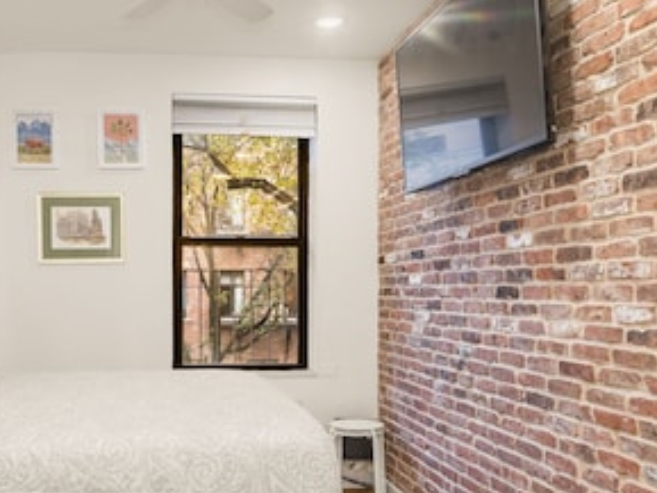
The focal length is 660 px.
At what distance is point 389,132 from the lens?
424 centimetres

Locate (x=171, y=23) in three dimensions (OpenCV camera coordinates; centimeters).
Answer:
(-85, -117, 353)

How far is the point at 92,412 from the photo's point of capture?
2.22 metres

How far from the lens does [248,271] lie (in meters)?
4.38

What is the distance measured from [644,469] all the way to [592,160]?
98 centimetres

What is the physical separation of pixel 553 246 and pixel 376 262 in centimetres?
186

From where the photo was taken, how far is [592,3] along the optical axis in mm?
2451

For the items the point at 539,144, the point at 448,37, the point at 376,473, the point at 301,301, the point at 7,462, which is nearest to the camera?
the point at 7,462

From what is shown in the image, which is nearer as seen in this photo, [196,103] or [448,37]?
[448,37]

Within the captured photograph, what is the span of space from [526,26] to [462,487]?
1.98 metres

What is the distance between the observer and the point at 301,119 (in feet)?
14.3

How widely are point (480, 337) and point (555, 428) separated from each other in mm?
632

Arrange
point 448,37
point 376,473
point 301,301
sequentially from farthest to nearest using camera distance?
point 301,301 > point 376,473 > point 448,37

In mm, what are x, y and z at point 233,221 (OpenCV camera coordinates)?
(-657, -158, 4392)

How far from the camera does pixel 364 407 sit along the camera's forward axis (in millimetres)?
4274

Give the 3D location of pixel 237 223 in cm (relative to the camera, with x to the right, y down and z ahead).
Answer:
(-63, -14, 440)

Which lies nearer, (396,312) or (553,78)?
(553,78)

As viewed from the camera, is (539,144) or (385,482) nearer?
(539,144)

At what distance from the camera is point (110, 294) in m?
3.90

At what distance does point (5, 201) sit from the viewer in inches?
148

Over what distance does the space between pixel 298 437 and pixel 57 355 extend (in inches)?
94.7

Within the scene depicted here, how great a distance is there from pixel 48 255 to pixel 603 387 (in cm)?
301

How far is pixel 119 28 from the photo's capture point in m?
3.56
